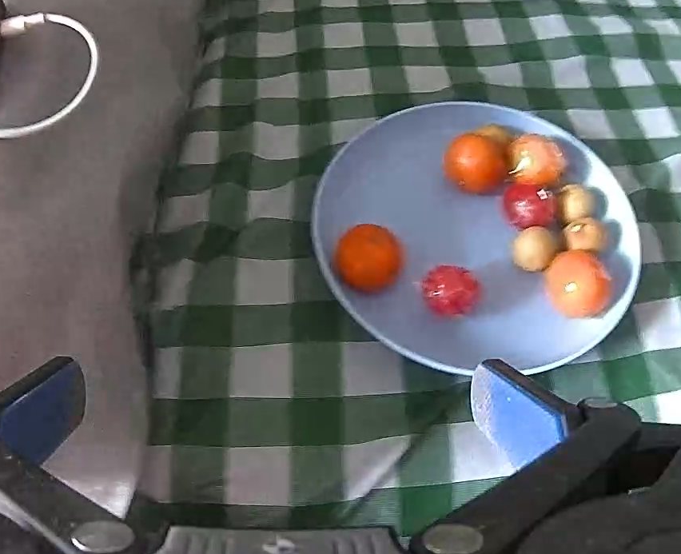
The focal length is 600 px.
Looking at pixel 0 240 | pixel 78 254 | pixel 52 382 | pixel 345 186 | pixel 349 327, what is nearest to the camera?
pixel 52 382

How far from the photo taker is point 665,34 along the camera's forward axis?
17.23 inches

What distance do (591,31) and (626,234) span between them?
22.3 cm

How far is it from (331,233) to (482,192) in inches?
3.91

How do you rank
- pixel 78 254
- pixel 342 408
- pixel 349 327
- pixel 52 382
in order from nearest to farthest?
pixel 52 382, pixel 78 254, pixel 342 408, pixel 349 327

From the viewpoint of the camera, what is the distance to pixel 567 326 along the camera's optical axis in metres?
0.31

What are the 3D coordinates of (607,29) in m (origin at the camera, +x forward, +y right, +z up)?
(0.445, 0.236, 0.206)

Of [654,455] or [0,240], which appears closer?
[654,455]

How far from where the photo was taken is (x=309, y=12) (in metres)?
0.47

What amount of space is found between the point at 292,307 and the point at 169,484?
0.386 feet

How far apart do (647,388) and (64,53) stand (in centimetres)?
35.4

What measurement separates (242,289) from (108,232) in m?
0.10

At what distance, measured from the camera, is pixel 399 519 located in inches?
10.74

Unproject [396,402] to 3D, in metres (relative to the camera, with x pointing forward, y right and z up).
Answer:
(0.300, 0.029, -0.064)

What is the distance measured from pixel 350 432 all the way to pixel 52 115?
210 millimetres

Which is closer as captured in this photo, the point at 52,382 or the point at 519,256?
the point at 52,382

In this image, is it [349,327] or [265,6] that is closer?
[349,327]

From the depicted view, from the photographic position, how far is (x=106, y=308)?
0.25 meters

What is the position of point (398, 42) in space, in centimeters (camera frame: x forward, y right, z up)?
(45.1, 4.9, 18.6)

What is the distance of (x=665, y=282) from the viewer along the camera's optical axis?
1.072 feet

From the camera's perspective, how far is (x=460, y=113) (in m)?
0.38

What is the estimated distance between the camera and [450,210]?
356 mm

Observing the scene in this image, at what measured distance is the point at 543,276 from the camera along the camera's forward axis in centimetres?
32.8
